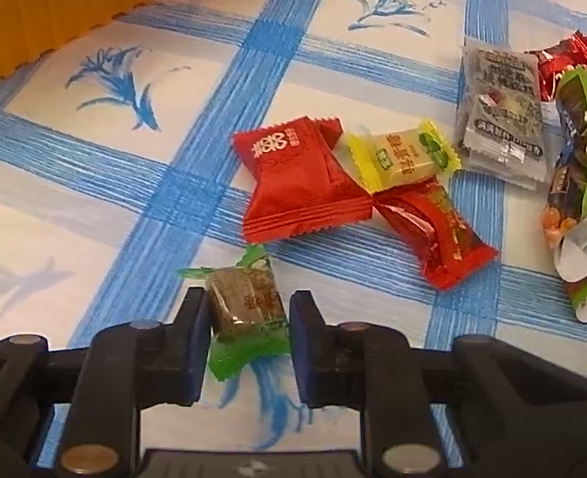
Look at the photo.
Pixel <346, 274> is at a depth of 208 mm.
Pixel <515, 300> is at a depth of 207 mm.
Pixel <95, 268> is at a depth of 199 mm.
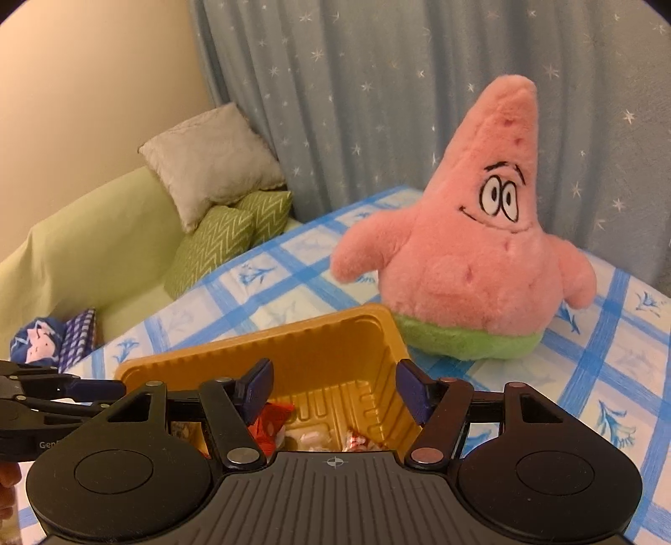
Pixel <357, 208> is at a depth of 578 mm.
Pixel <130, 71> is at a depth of 897 mm.
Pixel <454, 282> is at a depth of 207 mm.
